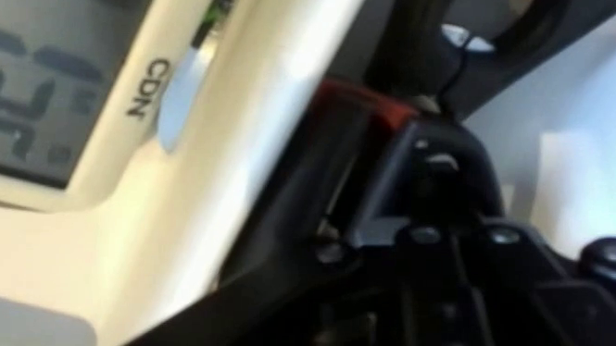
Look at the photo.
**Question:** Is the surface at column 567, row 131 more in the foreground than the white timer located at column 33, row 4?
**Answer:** No

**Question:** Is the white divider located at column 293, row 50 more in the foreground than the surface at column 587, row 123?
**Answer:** Yes

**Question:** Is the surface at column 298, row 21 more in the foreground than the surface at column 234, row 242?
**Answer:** Yes

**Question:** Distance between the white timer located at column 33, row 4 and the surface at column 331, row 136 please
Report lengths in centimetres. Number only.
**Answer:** 6.4

